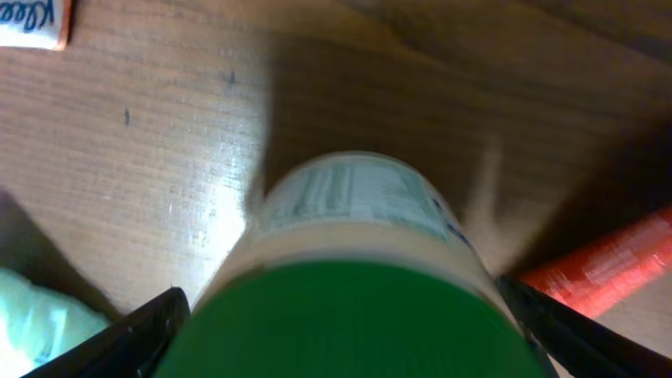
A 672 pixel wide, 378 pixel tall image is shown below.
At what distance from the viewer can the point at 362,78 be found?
3.94 inches

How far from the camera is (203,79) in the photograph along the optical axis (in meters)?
0.10

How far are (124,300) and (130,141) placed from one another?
6.9 centimetres

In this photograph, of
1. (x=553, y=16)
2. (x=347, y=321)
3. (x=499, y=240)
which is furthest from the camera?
(x=499, y=240)

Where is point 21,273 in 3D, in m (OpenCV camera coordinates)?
(-0.128, 0.035, 0.138)

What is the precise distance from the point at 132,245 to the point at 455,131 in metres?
0.12

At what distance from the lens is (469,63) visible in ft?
0.31

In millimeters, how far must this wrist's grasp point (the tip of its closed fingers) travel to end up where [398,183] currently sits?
40

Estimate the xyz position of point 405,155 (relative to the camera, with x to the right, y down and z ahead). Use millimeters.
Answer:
(23, -10, 107)

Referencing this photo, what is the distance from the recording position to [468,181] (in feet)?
0.35

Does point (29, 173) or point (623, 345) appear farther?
point (29, 173)

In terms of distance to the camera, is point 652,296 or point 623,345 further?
point 652,296

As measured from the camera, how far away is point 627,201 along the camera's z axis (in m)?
0.11

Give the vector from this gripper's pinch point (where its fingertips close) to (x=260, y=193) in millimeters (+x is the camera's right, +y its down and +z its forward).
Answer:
(-24, -33, 21)

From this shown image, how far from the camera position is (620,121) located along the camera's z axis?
9.8 cm

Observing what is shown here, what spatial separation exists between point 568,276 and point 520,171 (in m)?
0.03

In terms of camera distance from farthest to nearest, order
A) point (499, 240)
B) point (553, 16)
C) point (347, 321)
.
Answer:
point (499, 240), point (553, 16), point (347, 321)

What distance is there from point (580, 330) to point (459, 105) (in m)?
0.06

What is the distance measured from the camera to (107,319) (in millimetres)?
143

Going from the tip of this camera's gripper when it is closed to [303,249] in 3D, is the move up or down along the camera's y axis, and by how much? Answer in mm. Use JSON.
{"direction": "up", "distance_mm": 24}

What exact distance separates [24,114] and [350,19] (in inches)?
4.42

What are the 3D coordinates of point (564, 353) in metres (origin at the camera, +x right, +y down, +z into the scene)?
(0.046, 0.033, 0.067)

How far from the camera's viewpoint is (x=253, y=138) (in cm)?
10.9

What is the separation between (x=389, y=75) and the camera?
0.325 feet

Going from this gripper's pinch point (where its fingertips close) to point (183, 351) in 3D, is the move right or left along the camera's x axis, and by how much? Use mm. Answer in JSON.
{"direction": "left", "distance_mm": 24}

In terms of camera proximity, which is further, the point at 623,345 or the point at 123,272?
the point at 123,272
